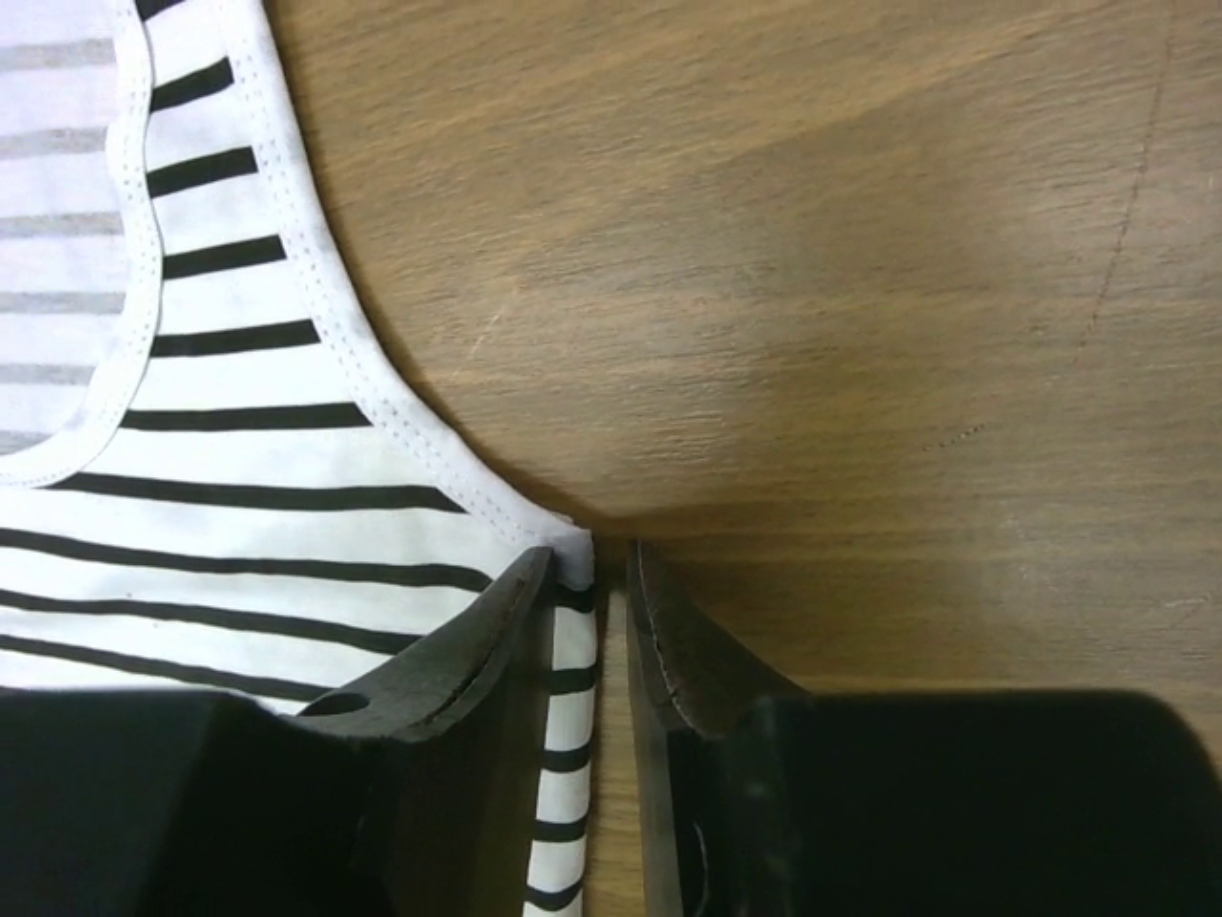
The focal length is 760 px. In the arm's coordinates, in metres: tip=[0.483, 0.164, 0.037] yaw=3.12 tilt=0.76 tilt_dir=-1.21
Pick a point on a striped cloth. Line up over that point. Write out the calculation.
Striped cloth: at (239, 511)
Going straight down, the gripper lands at: (589, 560)
Gap right in the picture ≈ -0.086 m
Gap up in the picture ≈ 0.005 m
Picture right, in the arm's axes = (cos(yaw), sin(yaw)) = (cos(3.12), sin(3.12)) = (-1.000, 0.022)
Picture up, in the arm's axes = (-sin(yaw), cos(yaw)) = (-0.022, -1.000)
Move = gap right × picture right + gap up × picture up = -0.086 × (-1.000, 0.022) + 0.005 × (-0.022, -1.000) = (0.086, -0.007) m
New position = tip + move = (0.483, 0.164) + (0.086, -0.007) = (0.569, 0.157) m
Length of the move = √(0.086² + (-0.007)²) = 0.086 m
Lined up already (within 0.02 m)? 0.086 ≥ 0.02, so no
